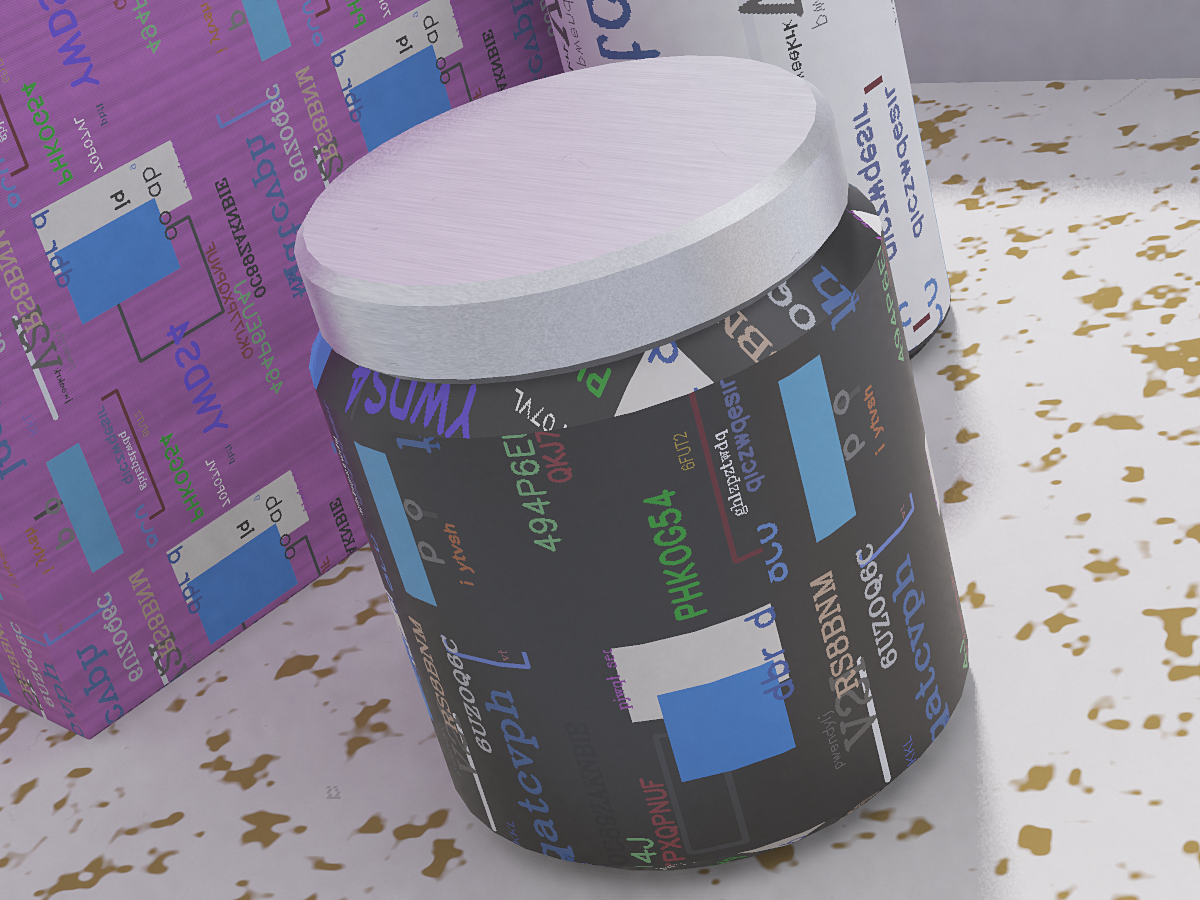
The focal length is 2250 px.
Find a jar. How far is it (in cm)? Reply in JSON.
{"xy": [640, 458], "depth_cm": 29.5}
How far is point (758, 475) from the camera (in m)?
0.301
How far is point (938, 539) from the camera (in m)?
0.338
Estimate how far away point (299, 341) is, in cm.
42.5
